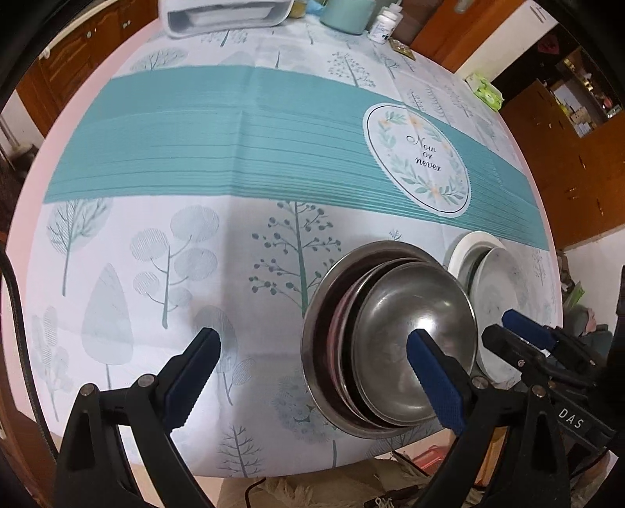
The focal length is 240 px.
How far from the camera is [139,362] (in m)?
0.145

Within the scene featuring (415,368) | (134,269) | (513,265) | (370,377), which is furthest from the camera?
(513,265)

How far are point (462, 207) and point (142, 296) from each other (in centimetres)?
39.5

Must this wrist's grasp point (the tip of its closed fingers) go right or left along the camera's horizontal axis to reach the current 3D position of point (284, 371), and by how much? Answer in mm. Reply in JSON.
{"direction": "left", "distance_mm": 21}

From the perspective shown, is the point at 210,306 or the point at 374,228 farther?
the point at 374,228

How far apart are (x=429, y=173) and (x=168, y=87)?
37.1cm

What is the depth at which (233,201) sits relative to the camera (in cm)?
19.8

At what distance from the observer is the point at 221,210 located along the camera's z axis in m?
0.193

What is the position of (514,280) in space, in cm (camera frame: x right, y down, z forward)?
(30.1, 2.3, 26.1)

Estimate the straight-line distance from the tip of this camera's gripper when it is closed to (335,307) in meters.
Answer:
0.024

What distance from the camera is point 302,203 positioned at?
216 mm

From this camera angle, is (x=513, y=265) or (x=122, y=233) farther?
(x=513, y=265)

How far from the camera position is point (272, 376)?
17.4 centimetres

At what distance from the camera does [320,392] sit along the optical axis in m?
0.133

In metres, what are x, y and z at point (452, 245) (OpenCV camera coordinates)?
(0.178, -0.025, 0.264)

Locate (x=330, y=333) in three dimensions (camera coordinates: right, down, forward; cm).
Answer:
(1.1, 4.1, 13.9)

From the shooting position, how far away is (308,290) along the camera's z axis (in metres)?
0.199

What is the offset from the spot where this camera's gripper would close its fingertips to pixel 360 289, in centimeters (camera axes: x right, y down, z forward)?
(2.9, -2.0, 0.9)

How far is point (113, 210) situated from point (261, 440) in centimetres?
24.2

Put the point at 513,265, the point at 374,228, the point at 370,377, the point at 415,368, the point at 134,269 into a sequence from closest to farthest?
the point at 415,368 < the point at 370,377 < the point at 134,269 < the point at 374,228 < the point at 513,265

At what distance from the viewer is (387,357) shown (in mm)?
137

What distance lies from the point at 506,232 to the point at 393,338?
14.30 inches

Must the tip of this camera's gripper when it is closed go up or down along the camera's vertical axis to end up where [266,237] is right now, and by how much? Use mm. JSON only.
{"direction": "up", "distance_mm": 58}

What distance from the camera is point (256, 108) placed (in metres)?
0.230

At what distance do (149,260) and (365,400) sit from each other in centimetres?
18.9

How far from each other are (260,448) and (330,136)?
1.055 feet

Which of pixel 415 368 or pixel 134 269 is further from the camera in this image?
pixel 134 269
